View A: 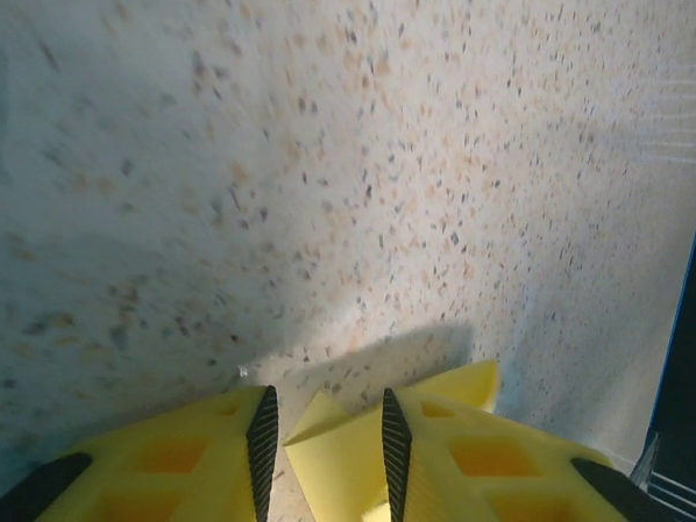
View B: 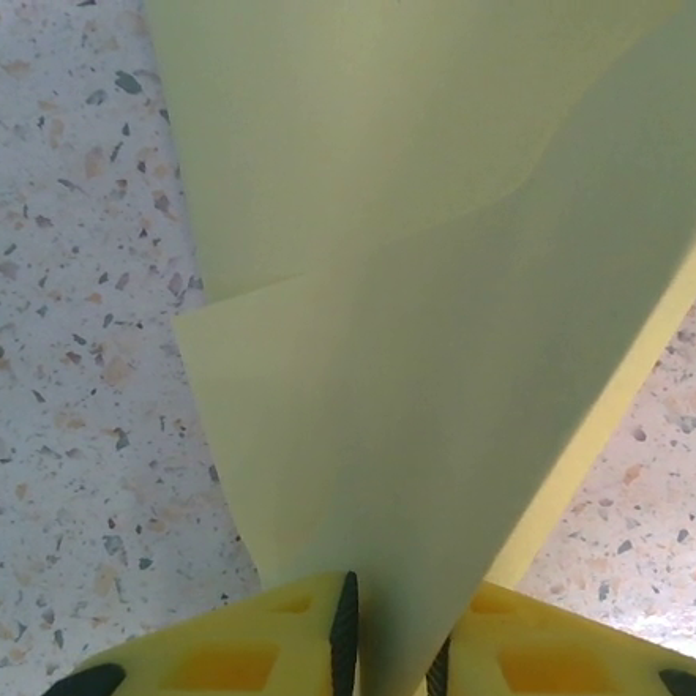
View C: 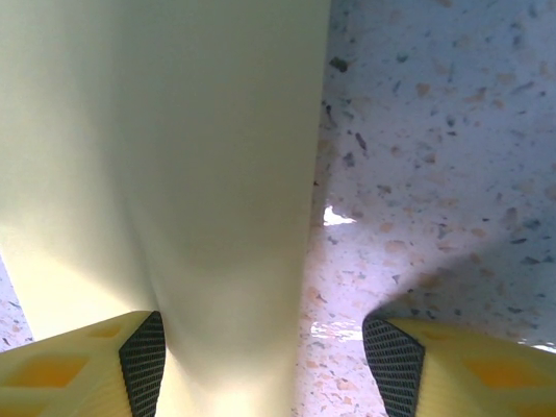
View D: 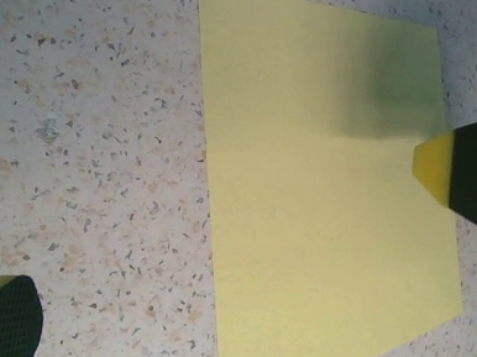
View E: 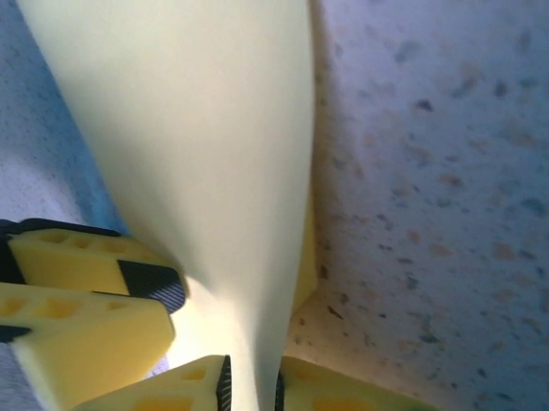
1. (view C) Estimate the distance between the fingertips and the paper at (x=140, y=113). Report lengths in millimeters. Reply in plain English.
Roughly 56 mm.
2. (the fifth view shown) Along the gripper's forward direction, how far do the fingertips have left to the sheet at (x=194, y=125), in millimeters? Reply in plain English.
Approx. 29 mm.
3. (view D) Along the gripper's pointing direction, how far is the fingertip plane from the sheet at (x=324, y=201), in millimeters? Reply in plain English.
140 mm.
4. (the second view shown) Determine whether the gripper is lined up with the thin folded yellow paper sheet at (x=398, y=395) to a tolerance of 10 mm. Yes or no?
no
